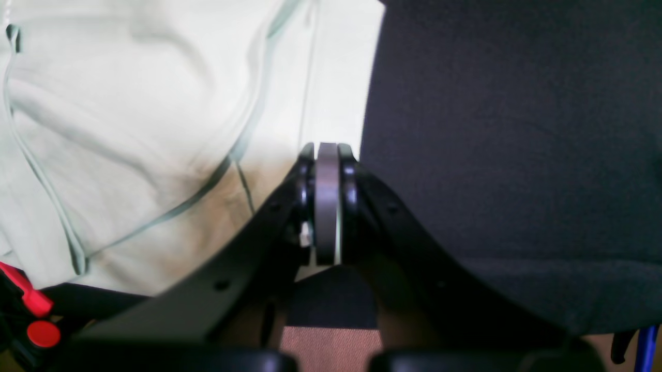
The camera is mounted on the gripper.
Pixel (x=52, y=160) appears at a camera distance of 16.8 centimeters.
Pixel (x=204, y=54) and pixel (x=596, y=142) are 24.9 centimeters apart.
The depth at pixel (x=28, y=332) is 18.5 centimeters.
The 3D distance between pixel (x=50, y=313) and pixel (x=43, y=21) comes to 19.4 centimeters.
From the viewpoint of this photo, pixel (x=50, y=313) is 19.6 centimeters away.
